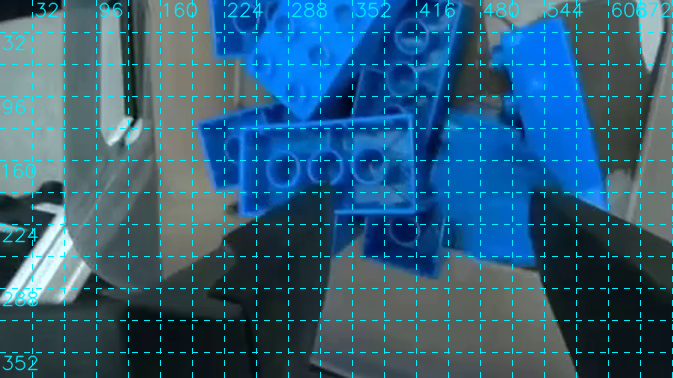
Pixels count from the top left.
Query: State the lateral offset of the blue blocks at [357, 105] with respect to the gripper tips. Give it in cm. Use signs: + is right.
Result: -2.4
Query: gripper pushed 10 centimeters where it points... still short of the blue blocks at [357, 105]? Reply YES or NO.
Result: NO.
